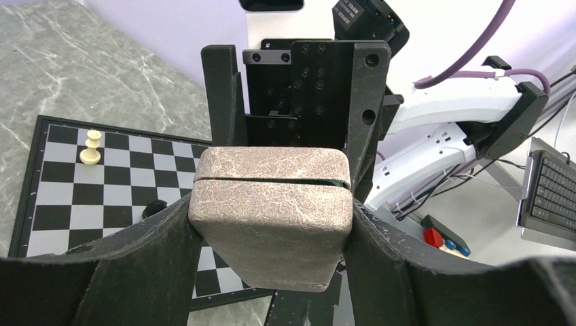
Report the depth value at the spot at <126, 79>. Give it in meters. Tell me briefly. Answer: About 0.613 metres from the camera.
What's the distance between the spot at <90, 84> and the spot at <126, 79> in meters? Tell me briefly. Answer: approx 0.077 metres
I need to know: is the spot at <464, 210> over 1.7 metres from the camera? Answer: nope
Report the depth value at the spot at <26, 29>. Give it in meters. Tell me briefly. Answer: Maybe 0.554 metres.
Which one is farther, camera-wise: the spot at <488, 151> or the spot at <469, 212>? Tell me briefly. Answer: The farther one is the spot at <469, 212>.
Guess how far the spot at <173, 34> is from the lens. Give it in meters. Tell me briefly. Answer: 0.719 metres, roughly.
